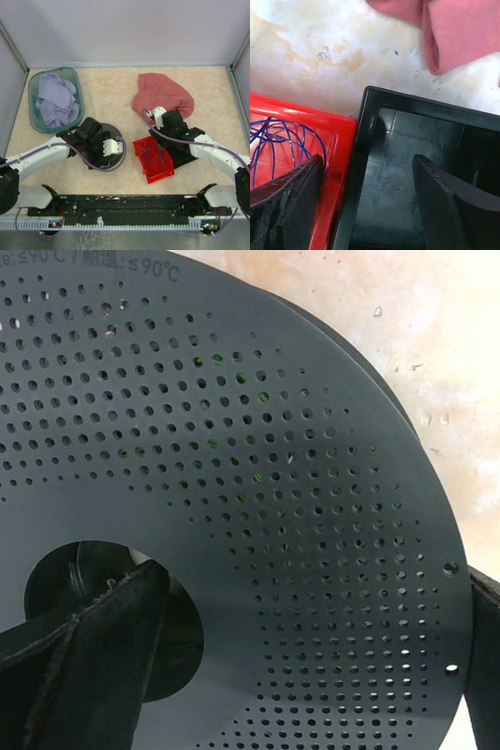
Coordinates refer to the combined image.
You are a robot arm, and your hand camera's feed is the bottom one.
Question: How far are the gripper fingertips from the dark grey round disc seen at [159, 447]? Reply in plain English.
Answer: The distance separating the dark grey round disc seen at [159, 447] from the fingertips is 0.062 m.

